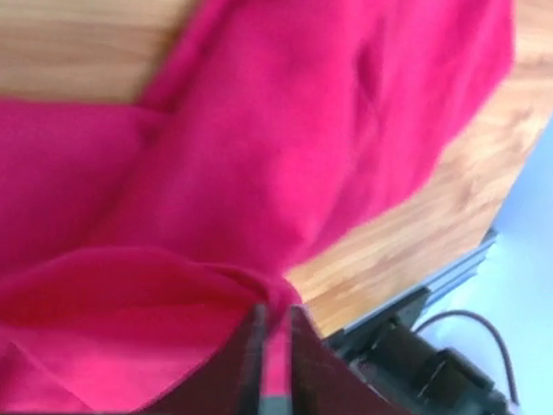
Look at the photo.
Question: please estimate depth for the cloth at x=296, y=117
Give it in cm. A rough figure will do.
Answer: 20

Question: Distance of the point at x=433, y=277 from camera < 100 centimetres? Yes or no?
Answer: Yes.

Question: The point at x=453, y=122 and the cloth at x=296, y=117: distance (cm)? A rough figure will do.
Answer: 18

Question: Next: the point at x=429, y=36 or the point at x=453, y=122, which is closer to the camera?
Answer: point at x=429, y=36

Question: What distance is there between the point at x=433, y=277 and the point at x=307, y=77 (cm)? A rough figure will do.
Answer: 50

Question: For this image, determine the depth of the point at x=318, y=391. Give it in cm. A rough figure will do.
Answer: 8

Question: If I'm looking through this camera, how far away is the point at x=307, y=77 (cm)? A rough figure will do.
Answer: 20

